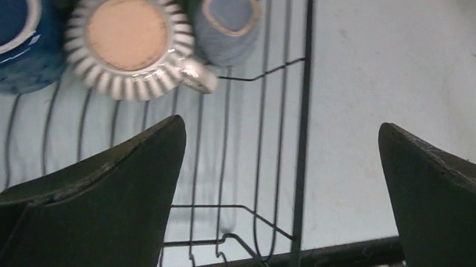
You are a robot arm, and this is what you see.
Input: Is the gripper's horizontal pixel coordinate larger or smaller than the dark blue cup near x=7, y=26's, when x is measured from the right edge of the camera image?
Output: Smaller
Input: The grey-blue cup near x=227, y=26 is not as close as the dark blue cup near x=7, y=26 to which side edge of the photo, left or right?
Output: Left
